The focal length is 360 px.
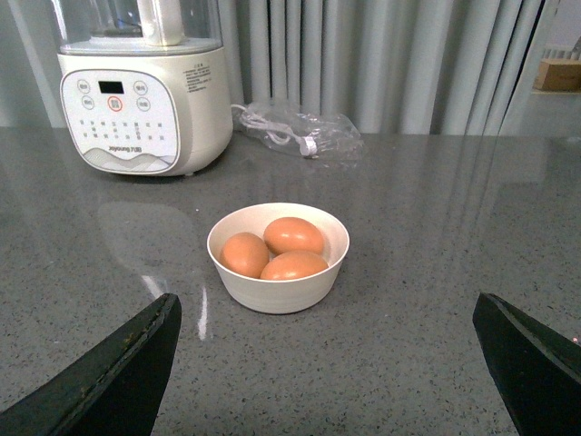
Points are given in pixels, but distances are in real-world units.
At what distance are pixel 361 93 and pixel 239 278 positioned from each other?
1.799ft

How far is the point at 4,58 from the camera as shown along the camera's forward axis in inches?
27.47

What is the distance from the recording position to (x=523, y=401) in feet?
0.271

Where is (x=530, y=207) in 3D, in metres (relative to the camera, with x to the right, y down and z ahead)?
(0.299, -0.019, 0.447)

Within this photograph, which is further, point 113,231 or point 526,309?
point 113,231

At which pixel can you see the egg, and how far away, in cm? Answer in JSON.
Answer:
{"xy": [295, 234], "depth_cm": 32.2}

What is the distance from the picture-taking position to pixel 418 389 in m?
0.233

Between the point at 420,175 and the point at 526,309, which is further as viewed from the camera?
the point at 420,175

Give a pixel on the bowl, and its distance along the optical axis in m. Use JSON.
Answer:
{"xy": [279, 282], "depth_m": 0.255}

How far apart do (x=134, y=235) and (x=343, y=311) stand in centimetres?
24.1

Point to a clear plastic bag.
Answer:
(295, 130)

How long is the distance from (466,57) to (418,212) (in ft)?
1.282

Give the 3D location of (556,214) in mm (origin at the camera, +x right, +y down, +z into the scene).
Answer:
(320, -9, 431)

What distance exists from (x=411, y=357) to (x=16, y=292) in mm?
331

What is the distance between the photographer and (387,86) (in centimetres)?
68.2

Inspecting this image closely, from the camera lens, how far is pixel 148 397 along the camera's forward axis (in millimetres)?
86

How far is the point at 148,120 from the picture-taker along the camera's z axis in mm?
444

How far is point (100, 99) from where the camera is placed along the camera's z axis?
43.6cm

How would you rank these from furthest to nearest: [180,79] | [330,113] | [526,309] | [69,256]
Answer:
[330,113]
[180,79]
[69,256]
[526,309]

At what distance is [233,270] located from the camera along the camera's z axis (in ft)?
0.947
